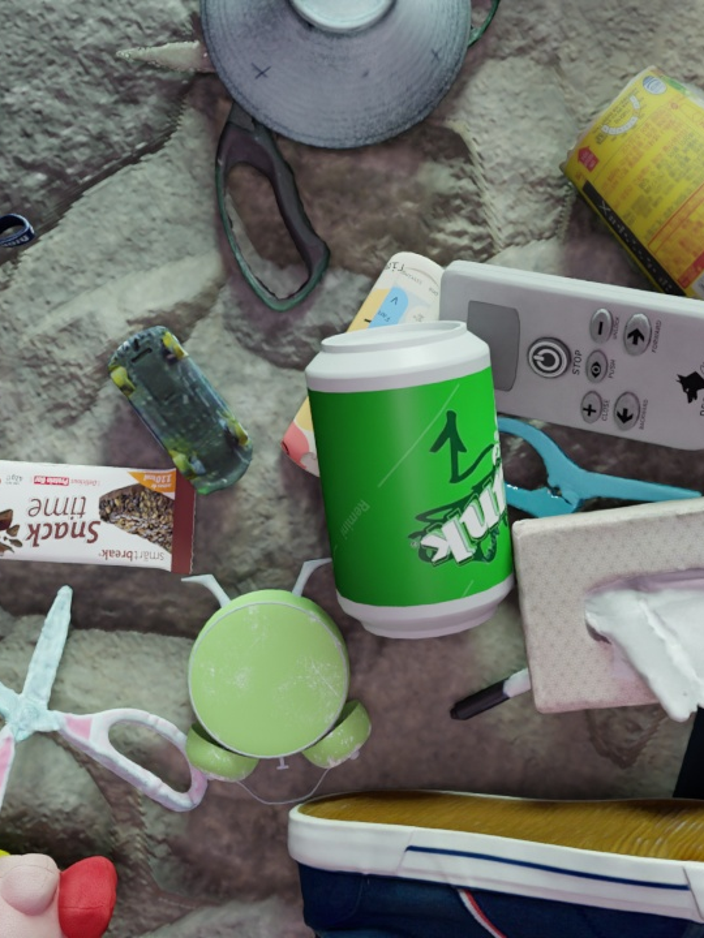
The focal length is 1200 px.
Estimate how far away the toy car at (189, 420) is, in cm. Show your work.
Edge pixels: (128, 338), (235, 483)
Actual size ≈ 9.1 cm
Apparent size = √((235 - 128)² + (483 - 338)²) = 180 px
Depth = focal length × actual size / apparent size = 1200 × 9.1 / 180 = 60.7 cm
